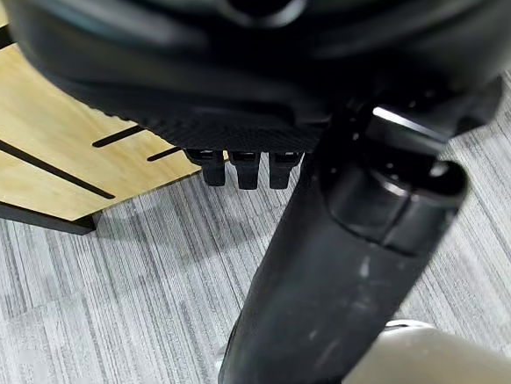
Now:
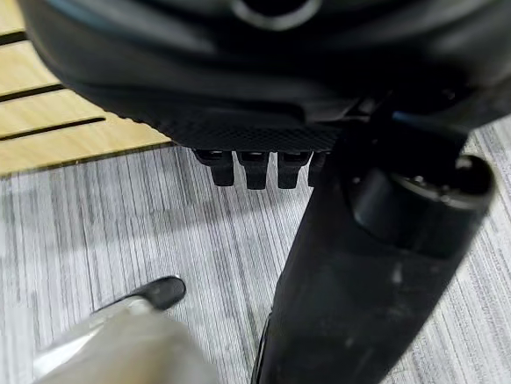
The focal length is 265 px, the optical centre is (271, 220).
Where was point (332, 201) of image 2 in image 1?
on the gripper
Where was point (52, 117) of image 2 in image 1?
hidden
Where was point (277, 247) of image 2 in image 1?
hidden
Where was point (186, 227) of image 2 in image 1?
hidden
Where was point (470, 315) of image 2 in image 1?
out of view
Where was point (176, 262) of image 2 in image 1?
hidden
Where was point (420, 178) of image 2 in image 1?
on the gripper
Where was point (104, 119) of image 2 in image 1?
hidden
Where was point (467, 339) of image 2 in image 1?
out of view
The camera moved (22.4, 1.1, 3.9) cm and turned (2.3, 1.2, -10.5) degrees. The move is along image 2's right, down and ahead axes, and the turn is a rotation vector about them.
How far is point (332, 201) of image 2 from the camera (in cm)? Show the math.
Same point in image 1: it moves with the camera, so can't triangulate
Estimated depth: about 5.3 cm
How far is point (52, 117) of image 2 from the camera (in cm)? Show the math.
Same point in image 1: hidden, so can't triangulate
Estimated depth: about 43.4 cm
